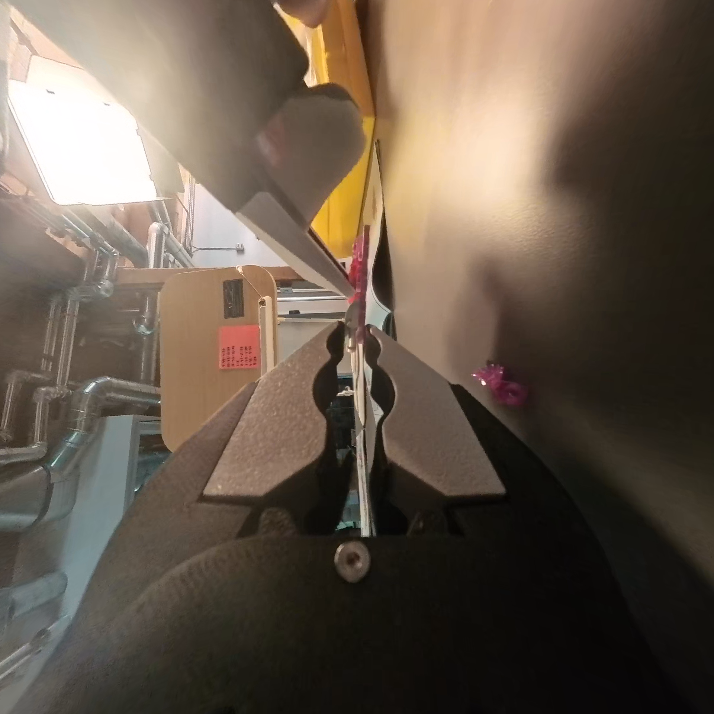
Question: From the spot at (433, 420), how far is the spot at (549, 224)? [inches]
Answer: Best guess: 2.6 in.

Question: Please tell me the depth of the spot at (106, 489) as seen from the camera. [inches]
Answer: 97.6 in, roughly.

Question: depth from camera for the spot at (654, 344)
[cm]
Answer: Somewhere near 6.1 cm.

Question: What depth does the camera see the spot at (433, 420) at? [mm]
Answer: The spot at (433, 420) sits about 83 mm away.

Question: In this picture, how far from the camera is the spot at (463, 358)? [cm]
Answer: Looks like 14.5 cm.

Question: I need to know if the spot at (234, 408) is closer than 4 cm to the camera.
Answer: Nope.

